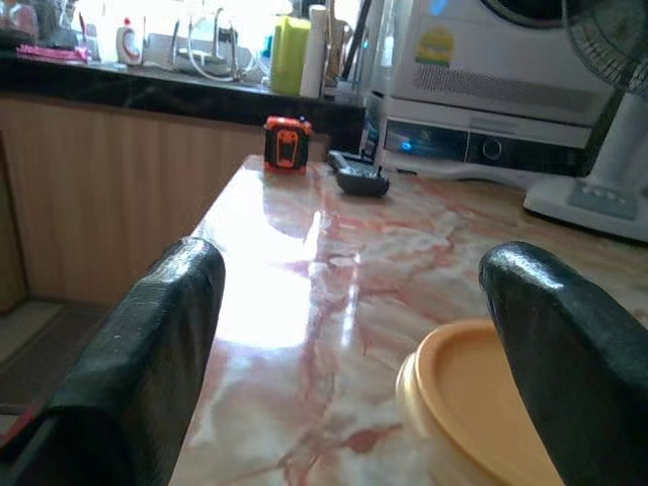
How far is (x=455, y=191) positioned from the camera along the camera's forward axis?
0.721 m

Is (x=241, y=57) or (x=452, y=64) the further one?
(x=241, y=57)

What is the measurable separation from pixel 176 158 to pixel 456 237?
2.733ft

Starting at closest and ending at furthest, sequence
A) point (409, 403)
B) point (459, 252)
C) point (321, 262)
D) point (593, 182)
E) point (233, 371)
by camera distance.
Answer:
point (409, 403) → point (233, 371) → point (321, 262) → point (459, 252) → point (593, 182)

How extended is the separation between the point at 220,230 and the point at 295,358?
21.4cm

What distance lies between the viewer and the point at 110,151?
42.39 inches

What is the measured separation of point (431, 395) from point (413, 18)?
0.831m

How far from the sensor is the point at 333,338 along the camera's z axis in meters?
0.289

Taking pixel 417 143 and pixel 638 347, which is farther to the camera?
pixel 417 143

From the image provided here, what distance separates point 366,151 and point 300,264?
0.716 meters

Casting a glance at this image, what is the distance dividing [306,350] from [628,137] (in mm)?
697

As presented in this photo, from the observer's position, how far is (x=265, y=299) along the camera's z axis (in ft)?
1.060

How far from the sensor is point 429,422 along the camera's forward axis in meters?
0.173

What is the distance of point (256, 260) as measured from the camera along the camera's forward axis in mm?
380

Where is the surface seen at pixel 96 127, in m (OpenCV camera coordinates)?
(-0.600, -0.300, 1.048)

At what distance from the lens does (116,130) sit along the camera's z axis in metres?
1.051

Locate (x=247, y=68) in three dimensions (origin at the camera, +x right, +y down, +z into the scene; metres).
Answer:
(-0.255, -0.560, 1.301)

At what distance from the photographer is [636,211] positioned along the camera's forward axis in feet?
2.057

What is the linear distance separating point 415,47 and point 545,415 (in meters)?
0.893

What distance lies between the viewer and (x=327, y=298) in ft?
1.108

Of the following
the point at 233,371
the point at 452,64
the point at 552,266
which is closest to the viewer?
the point at 552,266

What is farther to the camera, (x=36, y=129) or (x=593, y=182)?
(x=36, y=129)

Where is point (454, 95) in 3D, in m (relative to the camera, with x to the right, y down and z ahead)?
(0.280, -0.322, 0.885)
